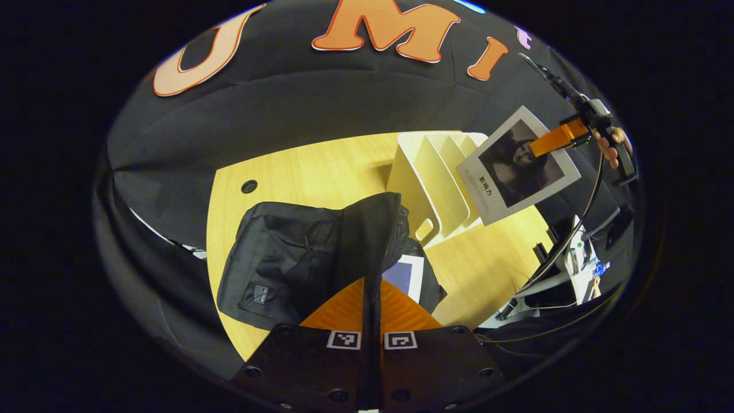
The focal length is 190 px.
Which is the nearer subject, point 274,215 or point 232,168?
point 274,215

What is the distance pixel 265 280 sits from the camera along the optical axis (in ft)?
0.96

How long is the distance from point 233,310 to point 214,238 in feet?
0.88

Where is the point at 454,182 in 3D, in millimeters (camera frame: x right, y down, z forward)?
(191, -69, 360)

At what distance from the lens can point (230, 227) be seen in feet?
1.35

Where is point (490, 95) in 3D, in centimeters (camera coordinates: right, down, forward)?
(55.9, -58.9, 51.5)

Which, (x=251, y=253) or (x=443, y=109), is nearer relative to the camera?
(x=251, y=253)

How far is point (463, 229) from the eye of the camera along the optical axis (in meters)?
0.47

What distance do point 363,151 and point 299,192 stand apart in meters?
0.28

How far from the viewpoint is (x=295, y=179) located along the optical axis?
1.686 ft

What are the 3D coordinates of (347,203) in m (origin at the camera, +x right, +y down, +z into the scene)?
(-0.050, -0.023, 0.488)

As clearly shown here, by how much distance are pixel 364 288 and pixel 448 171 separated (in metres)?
0.35

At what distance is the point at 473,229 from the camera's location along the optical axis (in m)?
0.49

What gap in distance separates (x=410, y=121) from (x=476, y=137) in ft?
0.93

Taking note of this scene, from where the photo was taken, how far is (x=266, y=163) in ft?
1.77

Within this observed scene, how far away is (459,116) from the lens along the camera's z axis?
0.65 m

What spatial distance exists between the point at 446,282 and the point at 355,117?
61.0 cm

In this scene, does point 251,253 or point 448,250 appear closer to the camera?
point 251,253

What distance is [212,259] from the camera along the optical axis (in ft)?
1.17

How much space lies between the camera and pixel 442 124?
0.69 metres

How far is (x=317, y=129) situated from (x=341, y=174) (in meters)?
0.20
